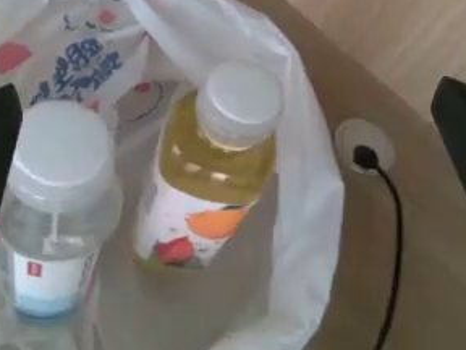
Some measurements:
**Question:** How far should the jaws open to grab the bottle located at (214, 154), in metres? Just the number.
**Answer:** 0.056

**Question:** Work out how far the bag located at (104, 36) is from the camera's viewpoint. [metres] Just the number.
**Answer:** 0.376

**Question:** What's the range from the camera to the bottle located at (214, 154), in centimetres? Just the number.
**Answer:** 25.8

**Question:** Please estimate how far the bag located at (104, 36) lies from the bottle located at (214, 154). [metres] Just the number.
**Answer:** 0.158

